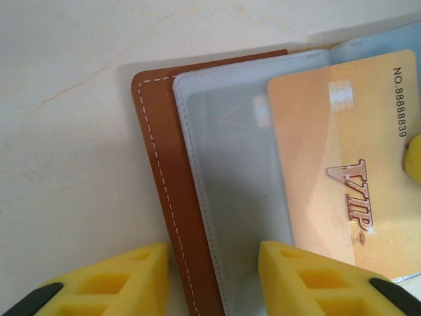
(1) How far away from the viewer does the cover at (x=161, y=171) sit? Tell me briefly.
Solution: It's 8.6 cm away.
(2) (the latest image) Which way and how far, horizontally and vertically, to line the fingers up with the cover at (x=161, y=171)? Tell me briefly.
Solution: Shift it 1.8 cm left and 3.1 cm up.
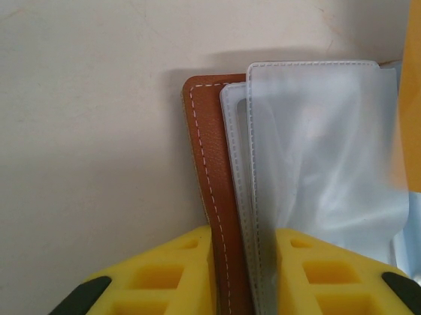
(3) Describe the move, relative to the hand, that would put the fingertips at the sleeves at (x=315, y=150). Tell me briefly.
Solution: You'd move 2.3 cm right, 2.6 cm up and 1.5 cm forward.
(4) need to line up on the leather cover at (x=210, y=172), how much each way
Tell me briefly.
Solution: It needs 1.1 cm left and 2.3 cm up.
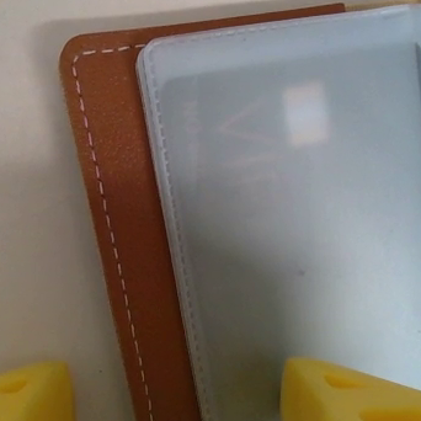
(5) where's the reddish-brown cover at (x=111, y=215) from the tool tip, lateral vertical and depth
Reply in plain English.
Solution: 1.2 cm left, 3.2 cm up and 0.8 cm forward in the gripper frame.
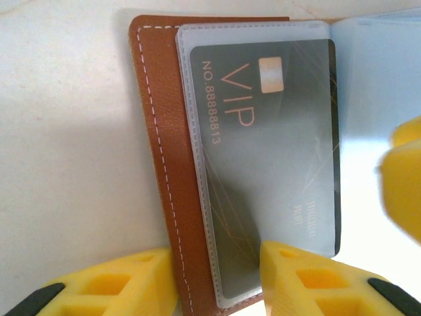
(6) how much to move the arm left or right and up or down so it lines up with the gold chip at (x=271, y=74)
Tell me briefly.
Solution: 1.8 cm right and 6.0 cm up, then it's aligned.
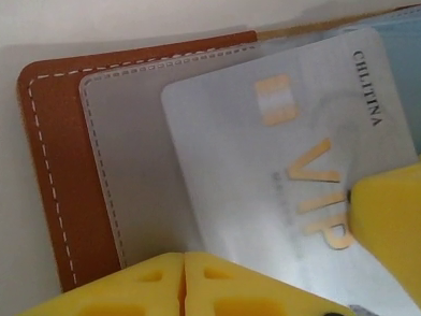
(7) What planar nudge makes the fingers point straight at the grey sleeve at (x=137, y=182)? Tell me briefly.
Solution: Go 1.0 cm left and 1.6 cm up.
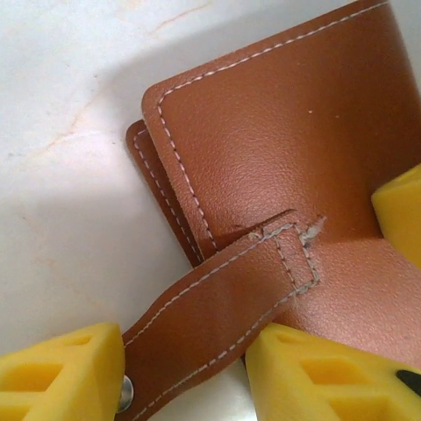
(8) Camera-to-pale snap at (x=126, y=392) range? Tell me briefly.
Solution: 8.4 cm.
